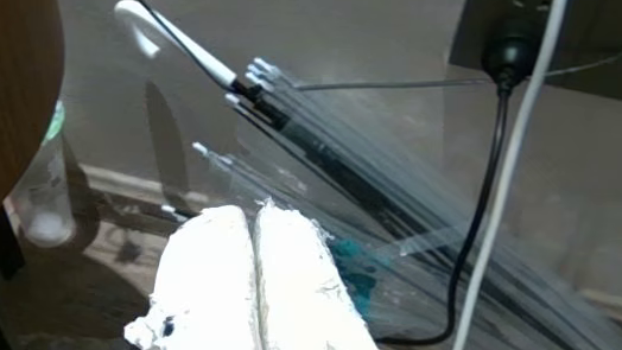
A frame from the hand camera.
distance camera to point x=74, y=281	878 mm.
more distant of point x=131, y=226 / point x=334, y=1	Point x=131, y=226.
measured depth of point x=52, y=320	841 mm.
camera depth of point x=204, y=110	768 mm.
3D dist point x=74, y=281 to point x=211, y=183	209 mm.
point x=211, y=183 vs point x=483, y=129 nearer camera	Point x=483, y=129.
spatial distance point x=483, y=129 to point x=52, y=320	505 mm.
